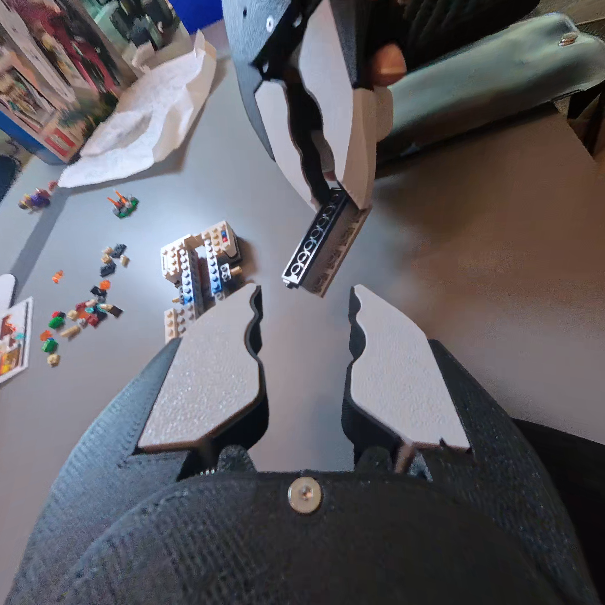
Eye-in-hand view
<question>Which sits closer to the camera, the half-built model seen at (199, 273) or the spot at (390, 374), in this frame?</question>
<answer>The spot at (390, 374).</answer>
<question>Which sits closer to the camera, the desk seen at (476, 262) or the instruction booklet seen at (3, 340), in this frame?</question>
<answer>The desk.</answer>
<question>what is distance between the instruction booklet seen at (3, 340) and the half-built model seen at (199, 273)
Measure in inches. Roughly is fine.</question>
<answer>Around 10 in.</answer>
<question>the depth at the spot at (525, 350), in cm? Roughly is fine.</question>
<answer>Around 14 cm.</answer>
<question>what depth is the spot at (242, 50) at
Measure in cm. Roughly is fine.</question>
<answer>Around 17 cm.</answer>
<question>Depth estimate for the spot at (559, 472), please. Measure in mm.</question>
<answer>Around 105 mm.</answer>
